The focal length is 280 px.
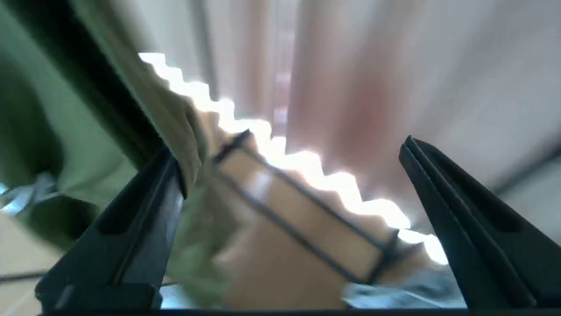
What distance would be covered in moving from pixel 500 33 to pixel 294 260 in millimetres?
791

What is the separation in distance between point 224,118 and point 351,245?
714 millimetres

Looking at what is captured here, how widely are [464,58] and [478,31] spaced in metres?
0.058

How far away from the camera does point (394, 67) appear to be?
2.131 feet

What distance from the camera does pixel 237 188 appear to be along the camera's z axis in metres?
1.068

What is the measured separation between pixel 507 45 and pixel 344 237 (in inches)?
27.50

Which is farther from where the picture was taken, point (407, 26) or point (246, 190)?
point (246, 190)

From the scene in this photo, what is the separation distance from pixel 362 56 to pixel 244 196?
2.065 ft

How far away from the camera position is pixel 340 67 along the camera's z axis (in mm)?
720

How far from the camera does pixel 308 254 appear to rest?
3.132 ft

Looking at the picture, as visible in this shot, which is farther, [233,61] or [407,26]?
[233,61]

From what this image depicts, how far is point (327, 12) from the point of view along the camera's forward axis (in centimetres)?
62.3

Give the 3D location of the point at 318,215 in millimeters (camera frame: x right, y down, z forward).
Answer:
(142, 203, 1017)

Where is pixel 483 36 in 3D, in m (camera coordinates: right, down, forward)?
(0.371, -0.221, 0.510)

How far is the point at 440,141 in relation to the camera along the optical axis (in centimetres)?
72.4

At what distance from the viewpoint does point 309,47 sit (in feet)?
2.357

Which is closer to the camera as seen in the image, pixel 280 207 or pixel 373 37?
pixel 373 37

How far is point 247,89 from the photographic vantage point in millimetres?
1017

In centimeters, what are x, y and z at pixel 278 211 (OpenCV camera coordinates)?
(-0.1, 19.2, 102.4)

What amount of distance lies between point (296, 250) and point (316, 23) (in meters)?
0.694

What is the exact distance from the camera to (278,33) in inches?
28.98
